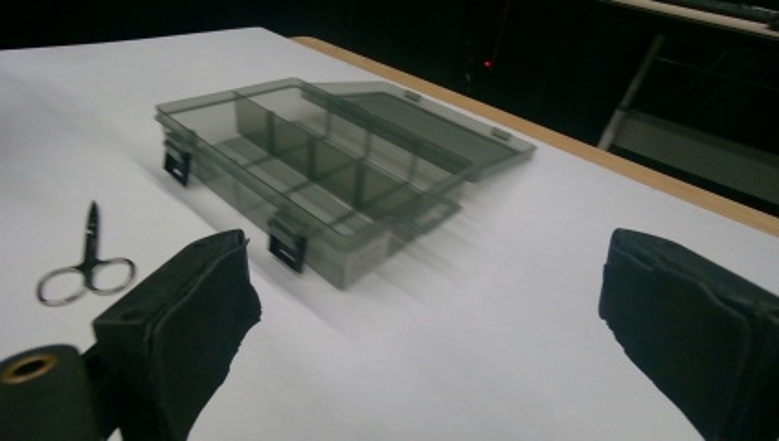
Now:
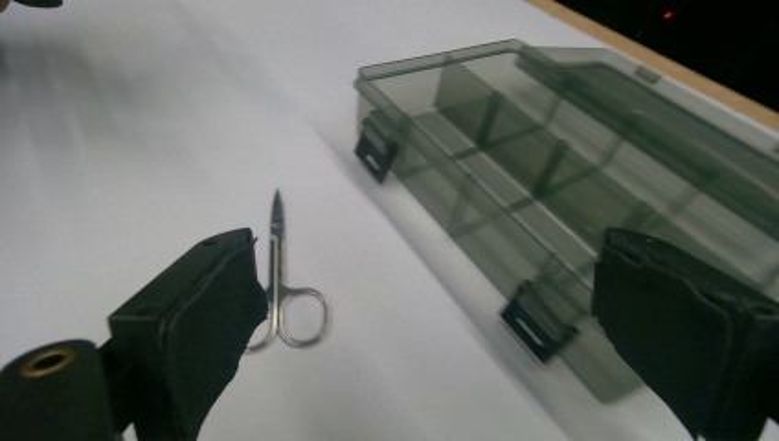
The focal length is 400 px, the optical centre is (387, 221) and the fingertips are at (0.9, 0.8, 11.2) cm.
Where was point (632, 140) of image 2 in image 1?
[377, 133]
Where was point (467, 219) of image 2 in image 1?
[253, 201]
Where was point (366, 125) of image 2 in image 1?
[168, 146]
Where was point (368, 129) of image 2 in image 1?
[167, 147]
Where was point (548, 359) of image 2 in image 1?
[301, 269]
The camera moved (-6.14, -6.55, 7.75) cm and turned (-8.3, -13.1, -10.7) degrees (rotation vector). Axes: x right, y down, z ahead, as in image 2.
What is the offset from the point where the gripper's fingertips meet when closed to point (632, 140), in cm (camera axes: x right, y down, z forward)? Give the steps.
Same point in image 1: (377, 133)
Lens distortion: small
With the camera's turn undone = (377, 133) rotated by (8.3, 13.1, 10.7) degrees = (495, 75)
Parallax in x = 495 - 632 = -137 px
Pixels from centre = 495 - 387 = 108 px
Depth = (focal length * move right - pixels from centre * move ahead) / parallax = (400 * (-6.14) - 108 * 7.75) / (-137) = (-2456 - 837) / (-137) = -3293 / (-137) = 24.0 cm
Right of the camera = (x - centre x) * depth / focal length = (632 - 387) * 24.0 / 400 = 14.7 cm
Down from the camera = (y - centre y) * depth / focal length = (140 - 221) * 24.0 / 400 = -4.9 cm
From the fingertips = (right, down, depth) - fingertips = (14.7, -4.9, 24.0) - (0.9, 0.8, 11.2) = (13.8, -5.7, 12.8) cm
Is that point where the fingertips would close? no
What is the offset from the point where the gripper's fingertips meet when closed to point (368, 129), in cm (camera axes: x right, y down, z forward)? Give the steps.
Same point in image 1: (167, 147)
Lens distortion: small
With the camera's turn undone = (167, 147) rotated by (8.3, 13.1, 10.7) degrees = (289, 64)
Parallax in x = 289 - 368 = -79 px
Pixels from centre = 289 - 387 = -98 px
Depth = (focal length * move right - pixels from centre * move ahead) / parallax = (400 * (-6.14) - (-98) * 7.75) / (-79) = (-2456 - (-759.5)) / (-79) = -1696.5 / (-79) = 21.5 cm
Right of the camera = (x - centre x) * depth / focal length = (368 - 387) * 21.5 / 400 = -1.0 cm
Down from the camera = (y - centre y) * depth / focal length = (129 - 221) * 21.5 / 400 = -4.9 cm
From the fingertips = (right, down, depth) - fingertips = (-1.0, -4.9, 21.5) - (0.9, 0.8, 11.2) = (-1.9, -5.7, 10.3) cm
Is that point where the fingertips would close? no
